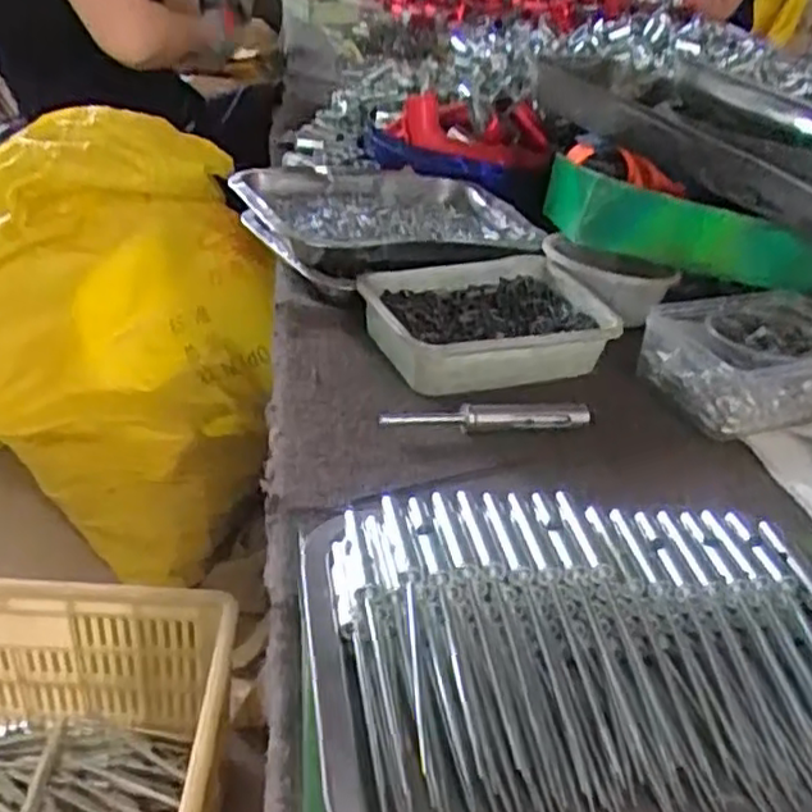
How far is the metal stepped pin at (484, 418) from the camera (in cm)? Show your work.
Edges: (378, 417), (591, 417)
Actual size ≈ 13.9 cm
Size in the image = 591 - 378 = 213 px
Focal length ≈ 800 px
Depth = focal length · actual size / size in the image = 800 · 13.9 / 213 = 52.2 cm
